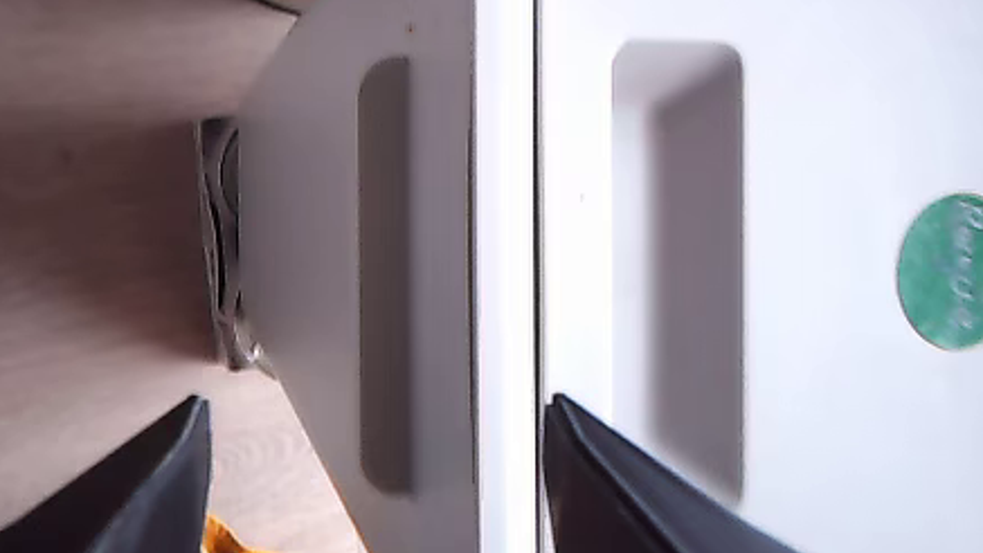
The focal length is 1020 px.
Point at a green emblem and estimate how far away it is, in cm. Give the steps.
Position in the image: (959, 268)
Endpoints: (959, 194), (959, 349)
Size in pixels = 349 − 194 = 155 px
Physical size ≈ 3.6 cm
Distance = focal length × physical size / size in pixels = 1020 × 3.6 / 155 = 23.7 cm
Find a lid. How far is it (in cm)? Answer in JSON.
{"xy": [797, 75], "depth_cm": 22.5}
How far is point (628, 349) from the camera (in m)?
0.215
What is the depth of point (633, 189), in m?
0.214
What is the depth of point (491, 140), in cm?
17.8
